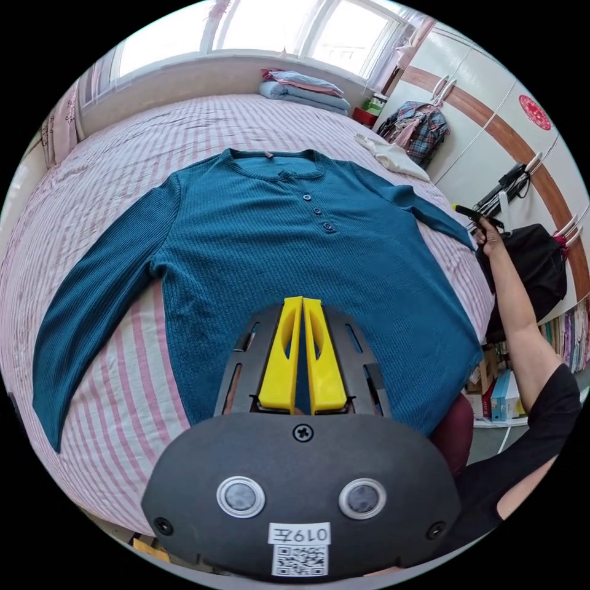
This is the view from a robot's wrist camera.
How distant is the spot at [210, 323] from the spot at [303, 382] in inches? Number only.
6.3

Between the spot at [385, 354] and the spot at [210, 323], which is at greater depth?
spot at [385, 354]

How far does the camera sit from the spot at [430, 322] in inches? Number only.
13.4

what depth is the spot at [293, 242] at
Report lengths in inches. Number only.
12.4

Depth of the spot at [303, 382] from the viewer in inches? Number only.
9.0

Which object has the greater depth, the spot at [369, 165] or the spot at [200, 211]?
spot at [369, 165]

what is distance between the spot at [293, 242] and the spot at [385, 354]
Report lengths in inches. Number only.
10.6

